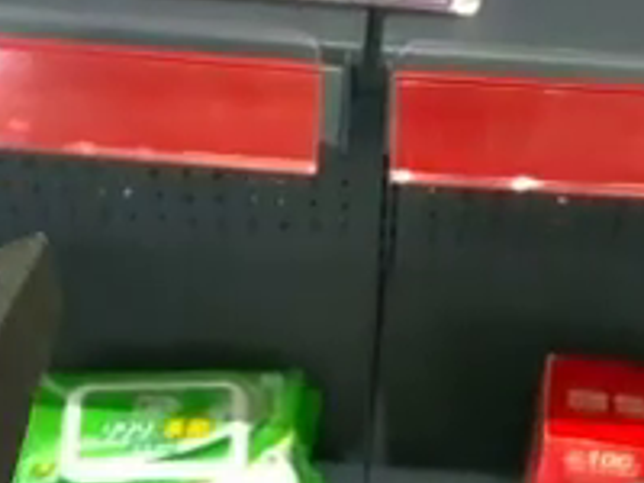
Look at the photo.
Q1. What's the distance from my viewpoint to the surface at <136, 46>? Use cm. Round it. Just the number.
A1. 36

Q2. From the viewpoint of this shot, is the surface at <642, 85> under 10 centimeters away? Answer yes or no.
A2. No

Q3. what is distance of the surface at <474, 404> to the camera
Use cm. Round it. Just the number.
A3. 73

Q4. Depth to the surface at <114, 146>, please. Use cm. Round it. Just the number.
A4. 37

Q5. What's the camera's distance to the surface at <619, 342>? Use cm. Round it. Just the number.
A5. 74

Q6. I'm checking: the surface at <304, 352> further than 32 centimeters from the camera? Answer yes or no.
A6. Yes

